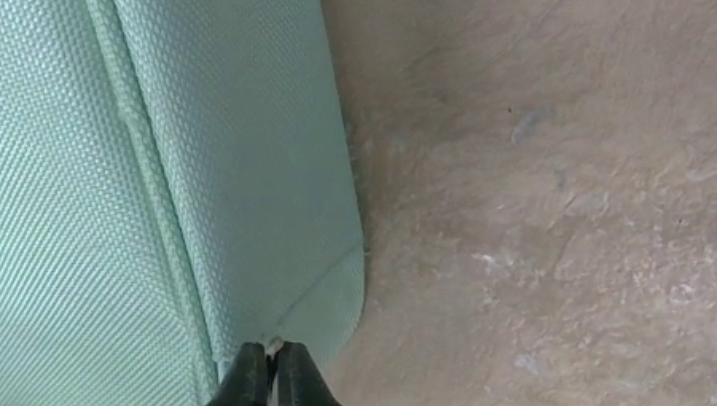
[request] Depth comparison between the point at (575, 85) and the point at (155, 153): which is farther?
[reply] the point at (575, 85)
[request] Depth to the point at (247, 11), please.
[reply] 6.5in
[request] Which one is closer to the lens, the point at (75, 126) or the point at (437, 395), in this image?
[reply] the point at (75, 126)
[request] Let me check the distance from the point at (247, 11) to the point at (75, 126).
[reply] 1.9in
[request] How far is the point at (72, 309) from me, looking through this camera?
[reply] 6.5in
[request] How far from the camera would you say the point at (121, 126) is?
[reply] 5.6in
[request] How much is the distance from the point at (437, 395) to the point at (121, 126)?
[reply] 5.8in
